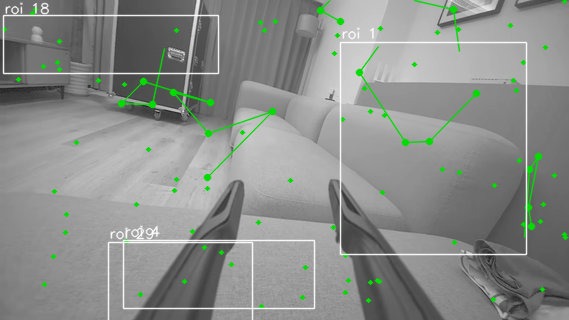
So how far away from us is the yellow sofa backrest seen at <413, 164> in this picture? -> Roughly 0.79 m
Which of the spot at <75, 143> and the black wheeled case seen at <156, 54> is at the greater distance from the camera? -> The black wheeled case seen at <156, 54>
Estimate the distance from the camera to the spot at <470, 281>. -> Roughly 0.37 m
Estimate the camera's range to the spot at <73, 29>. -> Roughly 2.20 m
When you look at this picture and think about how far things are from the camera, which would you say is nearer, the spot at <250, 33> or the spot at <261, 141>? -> The spot at <261, 141>
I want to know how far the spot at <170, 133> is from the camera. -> Roughly 2.00 m
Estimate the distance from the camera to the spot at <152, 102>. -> Roughly 2.22 m
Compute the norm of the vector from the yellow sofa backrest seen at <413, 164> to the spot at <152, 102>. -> Roughly 2.43 m
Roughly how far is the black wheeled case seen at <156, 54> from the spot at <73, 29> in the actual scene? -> Roughly 1.11 m
